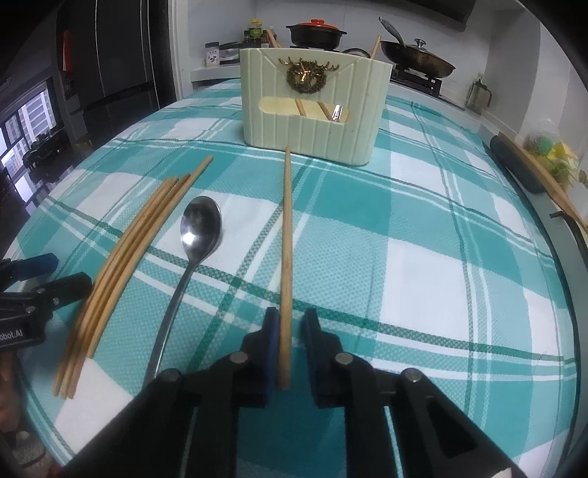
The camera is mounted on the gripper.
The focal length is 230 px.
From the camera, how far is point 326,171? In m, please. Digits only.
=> 0.218
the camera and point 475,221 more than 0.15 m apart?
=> yep
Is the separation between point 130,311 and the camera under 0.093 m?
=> nope
